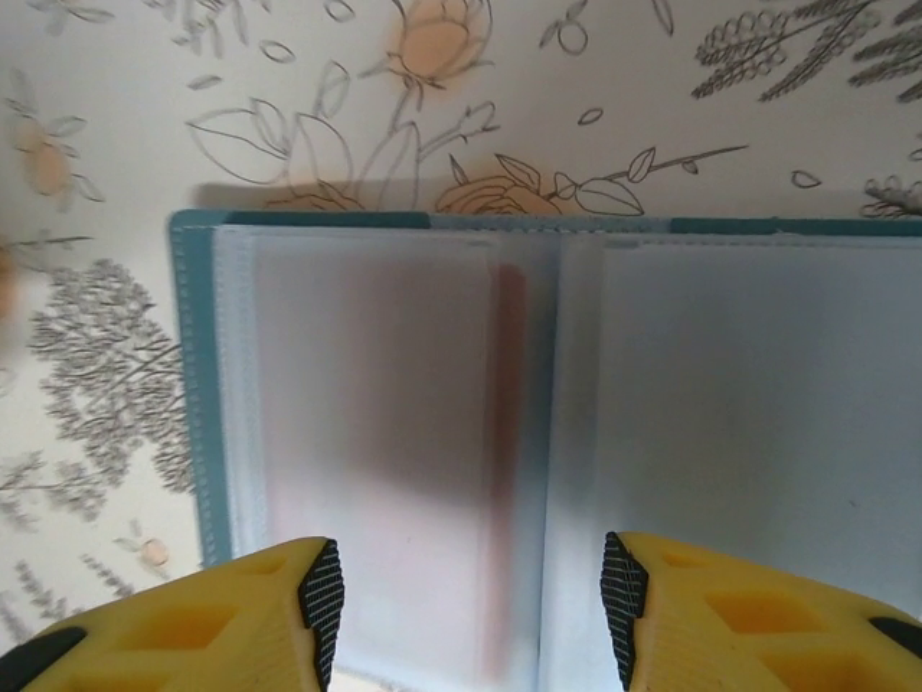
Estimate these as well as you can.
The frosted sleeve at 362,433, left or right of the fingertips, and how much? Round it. 2 cm to the left
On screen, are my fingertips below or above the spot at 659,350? below
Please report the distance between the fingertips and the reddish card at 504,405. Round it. around 3 cm
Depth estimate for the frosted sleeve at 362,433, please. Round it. around 12 cm
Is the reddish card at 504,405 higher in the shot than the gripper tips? yes
